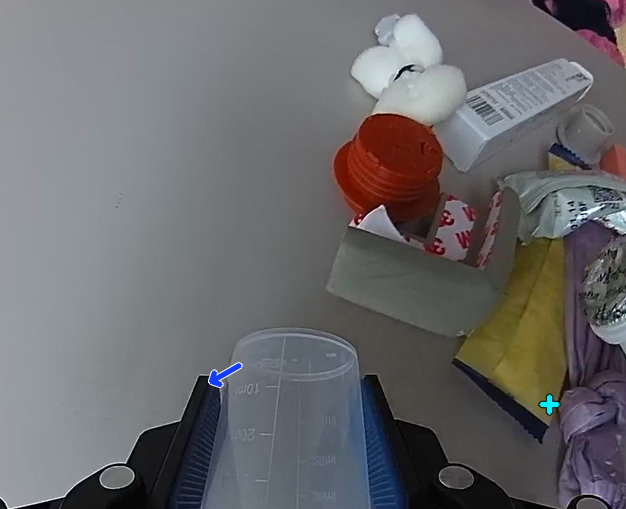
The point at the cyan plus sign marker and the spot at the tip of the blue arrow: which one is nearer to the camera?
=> It looks like the spot at the tip of the blue arrow is nearer.
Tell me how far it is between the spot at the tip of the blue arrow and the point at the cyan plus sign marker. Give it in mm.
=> Roughly 130 millimetres in a straight line.
